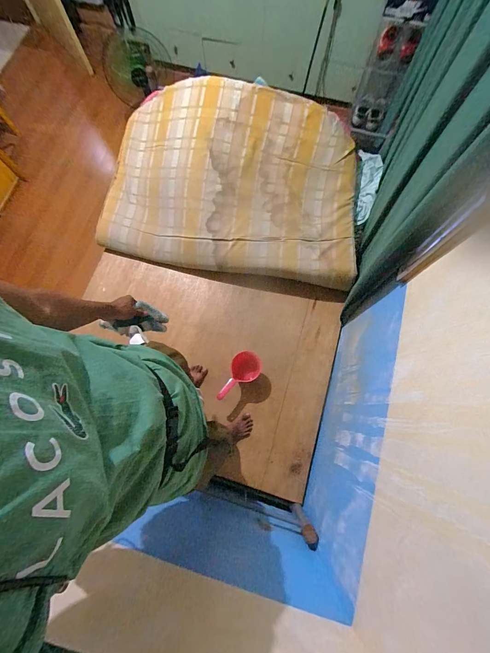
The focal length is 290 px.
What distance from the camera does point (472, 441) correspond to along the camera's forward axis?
510mm

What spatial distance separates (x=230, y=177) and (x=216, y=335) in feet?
2.894

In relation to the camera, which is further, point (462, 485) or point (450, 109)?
point (450, 109)

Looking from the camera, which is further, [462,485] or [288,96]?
[288,96]

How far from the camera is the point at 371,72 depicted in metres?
2.012

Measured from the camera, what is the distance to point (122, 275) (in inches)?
69.30

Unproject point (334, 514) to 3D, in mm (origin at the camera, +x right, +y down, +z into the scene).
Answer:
(302, 639, 987)

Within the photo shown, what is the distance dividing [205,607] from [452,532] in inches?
20.59

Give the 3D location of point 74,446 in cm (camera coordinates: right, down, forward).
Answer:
(-16.1, 11.3, 27.5)

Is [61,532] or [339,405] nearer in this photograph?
[61,532]

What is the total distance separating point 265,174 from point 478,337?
4.624 feet

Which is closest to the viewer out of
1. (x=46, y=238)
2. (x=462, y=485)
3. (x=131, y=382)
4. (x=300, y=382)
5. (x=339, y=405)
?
(x=131, y=382)

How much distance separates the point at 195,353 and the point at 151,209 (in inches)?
34.87

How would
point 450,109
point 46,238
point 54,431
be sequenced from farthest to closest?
point 46,238, point 450,109, point 54,431

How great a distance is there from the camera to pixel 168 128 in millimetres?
1673

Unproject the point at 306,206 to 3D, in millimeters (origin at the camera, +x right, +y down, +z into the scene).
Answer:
(346, -678, 1650)

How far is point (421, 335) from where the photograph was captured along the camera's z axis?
2.508 feet

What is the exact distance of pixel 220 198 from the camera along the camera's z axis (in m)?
1.574

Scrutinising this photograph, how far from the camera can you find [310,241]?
1.542 metres

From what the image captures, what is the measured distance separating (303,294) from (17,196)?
217.9 centimetres

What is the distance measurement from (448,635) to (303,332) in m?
1.244

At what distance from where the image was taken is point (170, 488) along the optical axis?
0.519 metres

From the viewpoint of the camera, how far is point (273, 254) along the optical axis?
154.8 centimetres
